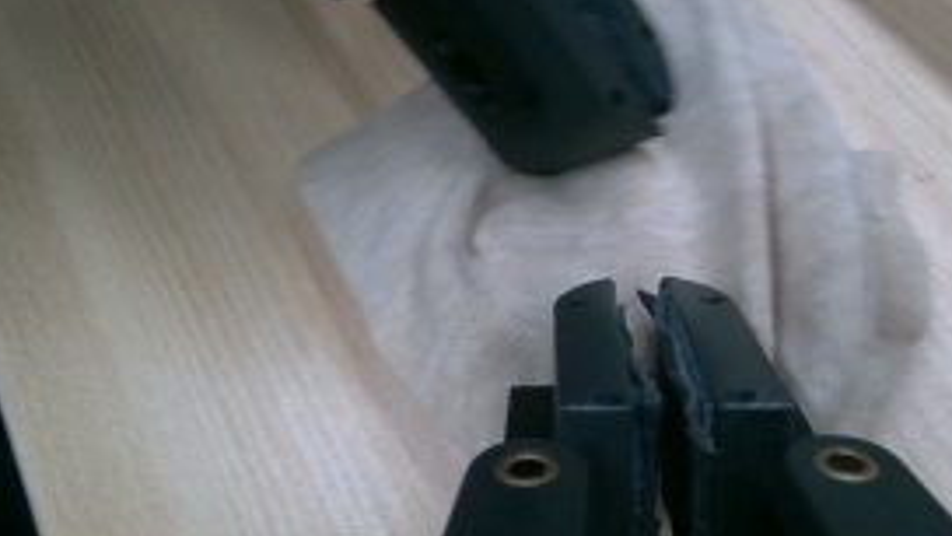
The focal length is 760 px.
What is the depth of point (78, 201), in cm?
15.4
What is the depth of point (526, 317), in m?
0.105
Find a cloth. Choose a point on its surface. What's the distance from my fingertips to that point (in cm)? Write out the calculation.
Where the fingertips would meet: pixel (632, 334), depth ~ 11.2 cm
Cloth: pixel (747, 208), depth ~ 10.4 cm
Ahead = object depth - fingertip depth = 10.4 - 11.2 = -0.8 cm
Right of the fingertips ~ 1.5 cm
Down from the fingertips ~ -1.8 cm
Straight-line distance = sqrt(ahead**2 + right**2 + down**2) = sqrt((-0.8)**2 + 1.5**2 + (-1.8)**2) = 2.5 cm
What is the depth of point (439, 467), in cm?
12.4
